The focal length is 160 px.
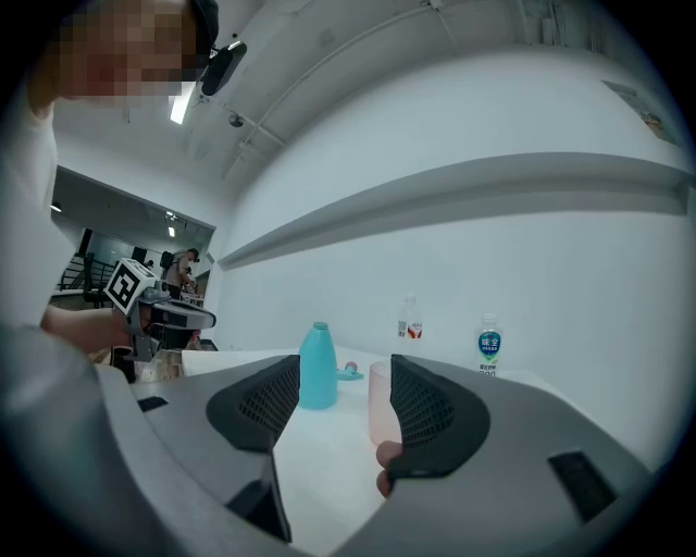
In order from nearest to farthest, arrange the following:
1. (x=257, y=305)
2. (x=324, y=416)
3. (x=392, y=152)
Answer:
(x=324, y=416)
(x=392, y=152)
(x=257, y=305)

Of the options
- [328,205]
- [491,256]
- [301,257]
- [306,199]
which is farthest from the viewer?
[301,257]

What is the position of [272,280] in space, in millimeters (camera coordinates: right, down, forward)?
(-628, 33, 1271)

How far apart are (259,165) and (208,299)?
2.210 m

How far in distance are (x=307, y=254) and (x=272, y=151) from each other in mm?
1952

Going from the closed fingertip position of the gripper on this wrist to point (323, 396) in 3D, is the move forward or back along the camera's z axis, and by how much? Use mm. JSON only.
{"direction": "forward", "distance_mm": 120}

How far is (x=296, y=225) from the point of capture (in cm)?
106.5

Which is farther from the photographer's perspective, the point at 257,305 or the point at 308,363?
the point at 257,305

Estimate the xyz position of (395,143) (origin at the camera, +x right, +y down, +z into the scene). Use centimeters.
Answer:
(23.2, -66.5, 66.7)

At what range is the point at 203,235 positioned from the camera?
10.050 feet

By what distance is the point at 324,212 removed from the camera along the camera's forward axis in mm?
902

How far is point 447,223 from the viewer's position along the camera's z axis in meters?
0.602

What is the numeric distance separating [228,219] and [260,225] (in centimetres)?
166.7

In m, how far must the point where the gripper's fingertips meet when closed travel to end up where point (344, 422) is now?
0.179

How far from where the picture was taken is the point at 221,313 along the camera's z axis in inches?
76.59

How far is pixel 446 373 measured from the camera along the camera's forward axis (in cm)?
6.2

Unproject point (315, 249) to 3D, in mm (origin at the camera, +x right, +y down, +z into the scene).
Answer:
(-212, -171, 1035)

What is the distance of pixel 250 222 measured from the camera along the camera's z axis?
1540 millimetres

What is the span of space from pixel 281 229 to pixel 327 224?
375 millimetres

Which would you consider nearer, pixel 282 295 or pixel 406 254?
pixel 406 254

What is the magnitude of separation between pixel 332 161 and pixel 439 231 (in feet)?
2.636

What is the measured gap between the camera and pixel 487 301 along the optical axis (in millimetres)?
461

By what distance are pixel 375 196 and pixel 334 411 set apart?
0.804m

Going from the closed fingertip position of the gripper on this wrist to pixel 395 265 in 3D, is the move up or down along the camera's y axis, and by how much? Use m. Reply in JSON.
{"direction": "up", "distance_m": 0.097}

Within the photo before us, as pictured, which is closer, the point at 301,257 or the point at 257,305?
the point at 301,257

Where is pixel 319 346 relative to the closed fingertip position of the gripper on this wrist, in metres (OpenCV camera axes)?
(-0.041, 0.061, 0.143)

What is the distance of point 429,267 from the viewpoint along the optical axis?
613 millimetres
